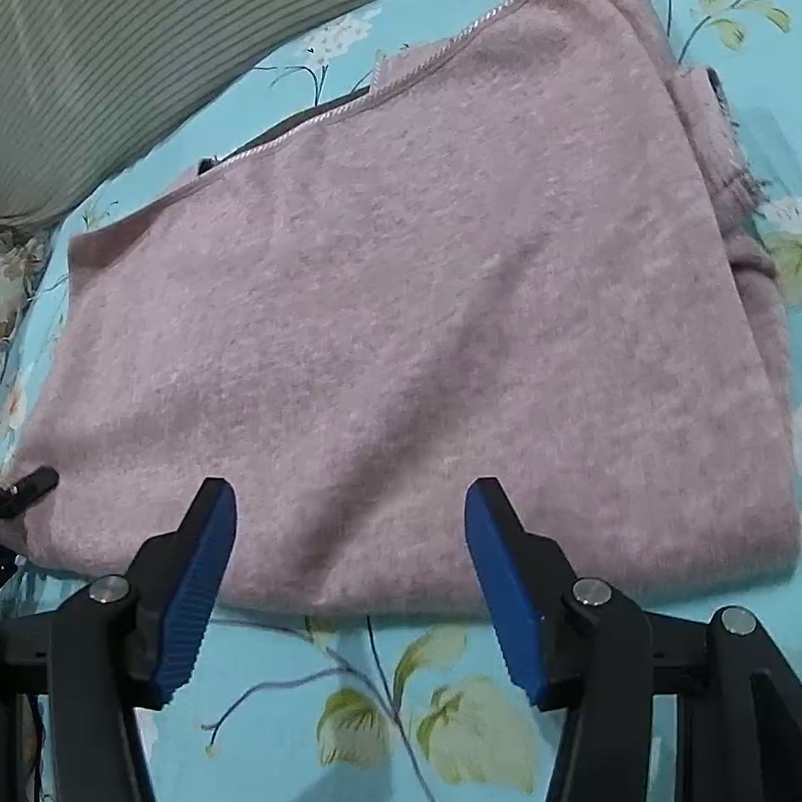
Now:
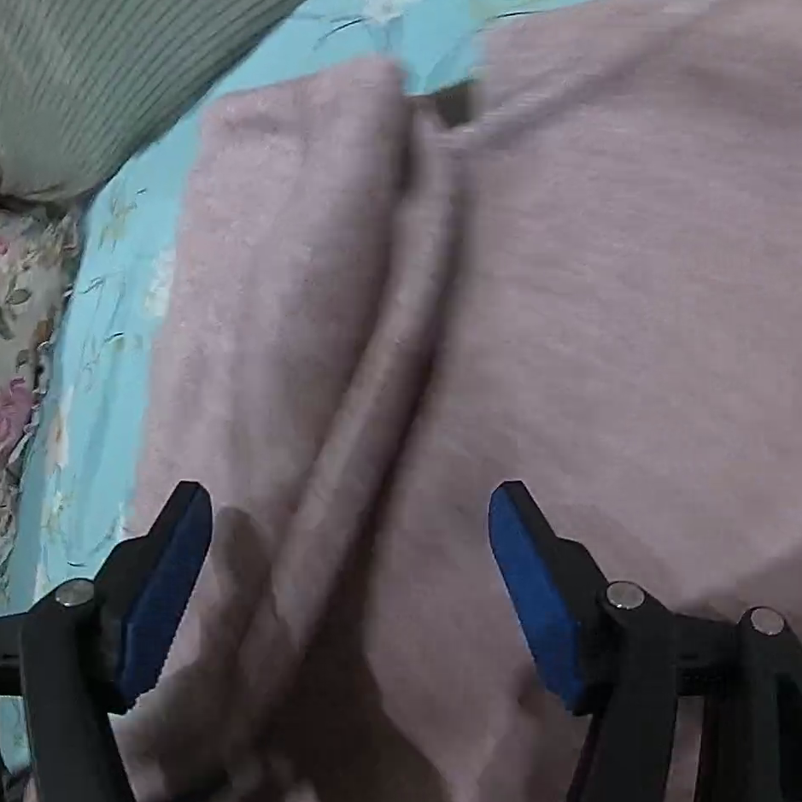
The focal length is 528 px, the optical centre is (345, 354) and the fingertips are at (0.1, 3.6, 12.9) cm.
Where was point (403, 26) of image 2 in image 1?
[331, 71]
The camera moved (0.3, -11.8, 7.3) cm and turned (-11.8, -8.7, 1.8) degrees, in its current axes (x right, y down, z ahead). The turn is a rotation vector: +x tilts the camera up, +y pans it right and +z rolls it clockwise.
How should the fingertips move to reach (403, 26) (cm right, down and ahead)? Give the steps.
In image 1: (331, 71)
Lens distortion: large, but it has little effect on this depth
Without the rotation = (331, 71) rotated by (11.8, 8.7, -1.8) degrees = (404, -92)
Disparity in y = -92 − 26 = -118 px
Pixels from centre = -92 − 354 = -446 px
Depth = (focal length × move down − pixels from centre × move ahead) / disparity = (528 × (-11.8) − (-446) × 7.3) / (-118) = (-6230.4 − (-3255.8)) / (-118) = -2974.6 / (-118) = 25.2 cm
Right of the camera ≈ 3.2 cm
Down from the camera ≈ -18.3 cm
From the fingertips = (right, down, depth) − fingertips = (3.2, -18.3, 25.2) − (0.1, 3.6, 12.9) = (3.1, -21.9, 12.3) cm
Would the fingertips close on that exact spot? no
